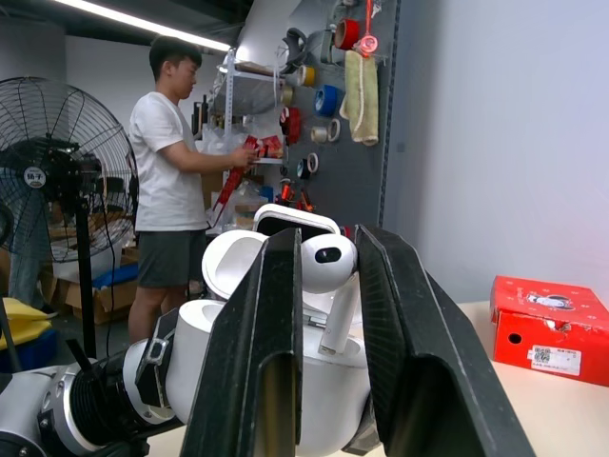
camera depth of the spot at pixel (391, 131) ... 933 millimeters
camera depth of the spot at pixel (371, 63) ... 940 millimeters
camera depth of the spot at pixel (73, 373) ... 260 millimeters
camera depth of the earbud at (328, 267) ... 93 millimeters
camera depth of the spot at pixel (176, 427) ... 265 millimeters
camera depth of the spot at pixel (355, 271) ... 98 millimeters
